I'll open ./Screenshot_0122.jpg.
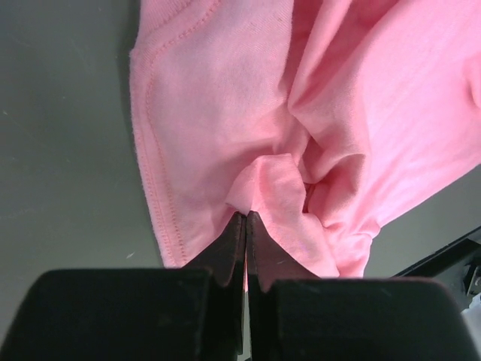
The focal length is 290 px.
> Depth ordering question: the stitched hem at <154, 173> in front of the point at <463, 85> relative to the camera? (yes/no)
Yes.
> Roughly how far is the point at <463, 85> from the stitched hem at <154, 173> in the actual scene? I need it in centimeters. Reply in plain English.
Just about 22.6cm.
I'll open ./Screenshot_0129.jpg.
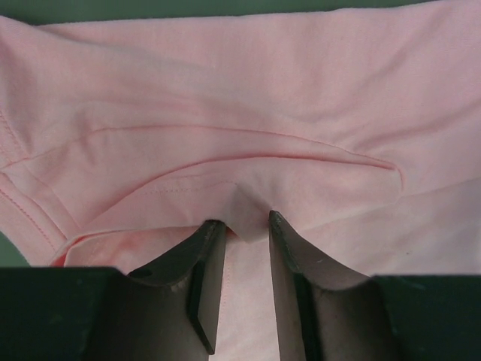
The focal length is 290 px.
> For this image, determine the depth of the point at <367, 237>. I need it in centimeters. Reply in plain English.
Roughly 18.6cm.
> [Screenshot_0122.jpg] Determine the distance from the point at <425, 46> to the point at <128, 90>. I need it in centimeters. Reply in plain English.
I get 13.0cm.
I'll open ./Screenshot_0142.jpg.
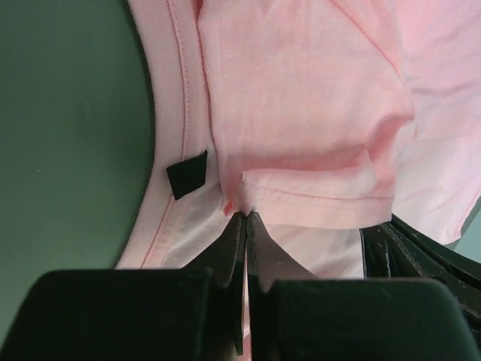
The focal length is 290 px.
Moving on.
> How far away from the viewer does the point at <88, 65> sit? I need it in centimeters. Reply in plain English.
I'd estimate 9.2cm.
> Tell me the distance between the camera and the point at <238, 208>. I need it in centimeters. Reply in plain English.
That's 15.1cm.
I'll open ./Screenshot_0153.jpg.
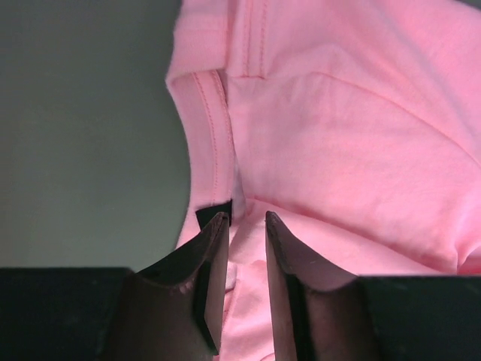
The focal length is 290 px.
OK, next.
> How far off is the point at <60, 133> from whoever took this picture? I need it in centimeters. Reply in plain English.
The camera is 13.7cm from the point at <60, 133>.
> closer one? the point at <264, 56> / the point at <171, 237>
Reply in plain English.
The nearer one is the point at <264, 56>.
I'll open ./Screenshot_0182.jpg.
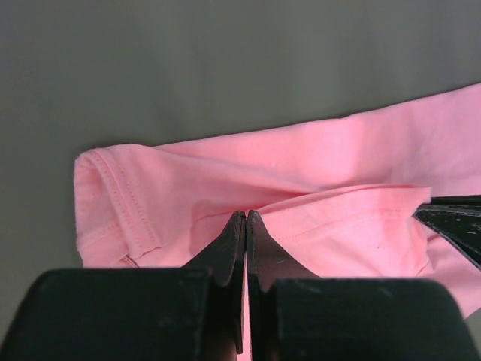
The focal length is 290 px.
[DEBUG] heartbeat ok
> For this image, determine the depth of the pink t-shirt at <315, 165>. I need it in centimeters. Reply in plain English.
20.8cm.
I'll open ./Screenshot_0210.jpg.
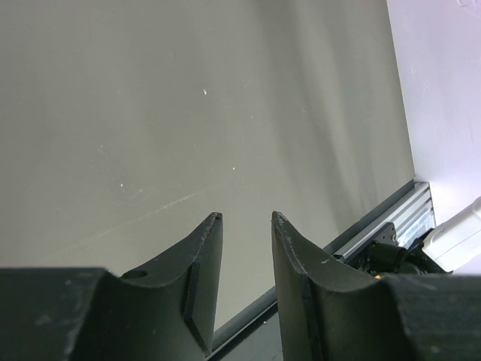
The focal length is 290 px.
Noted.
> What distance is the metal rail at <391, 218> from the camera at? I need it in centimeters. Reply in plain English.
65.7cm from the camera.
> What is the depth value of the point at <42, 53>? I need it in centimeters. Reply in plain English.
About 27.5cm.
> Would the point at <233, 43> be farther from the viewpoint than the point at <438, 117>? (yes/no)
No.
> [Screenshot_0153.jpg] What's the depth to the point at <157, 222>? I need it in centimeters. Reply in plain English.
I'd estimate 16.8cm.
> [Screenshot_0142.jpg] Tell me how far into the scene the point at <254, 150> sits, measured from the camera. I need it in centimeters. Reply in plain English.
I'd say 15.2cm.
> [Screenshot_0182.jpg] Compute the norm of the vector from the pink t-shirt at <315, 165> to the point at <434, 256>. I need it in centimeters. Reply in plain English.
15.0cm or so.
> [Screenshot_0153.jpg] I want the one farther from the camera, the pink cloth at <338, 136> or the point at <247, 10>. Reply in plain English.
The pink cloth at <338, 136>, I'd say.
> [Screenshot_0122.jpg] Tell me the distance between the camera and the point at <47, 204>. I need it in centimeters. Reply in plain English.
The camera is 12.5cm from the point at <47, 204>.
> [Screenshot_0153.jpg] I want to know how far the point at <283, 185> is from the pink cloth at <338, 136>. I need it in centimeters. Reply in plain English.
I get 4.0cm.
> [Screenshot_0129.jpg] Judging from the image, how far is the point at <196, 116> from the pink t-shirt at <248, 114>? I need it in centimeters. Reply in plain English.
Just about 2.6cm.
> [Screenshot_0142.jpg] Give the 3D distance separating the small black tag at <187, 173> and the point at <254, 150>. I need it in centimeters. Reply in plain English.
roughly 4.0cm
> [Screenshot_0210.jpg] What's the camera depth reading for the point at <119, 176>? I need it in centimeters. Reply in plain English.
Estimated at 31.8cm.
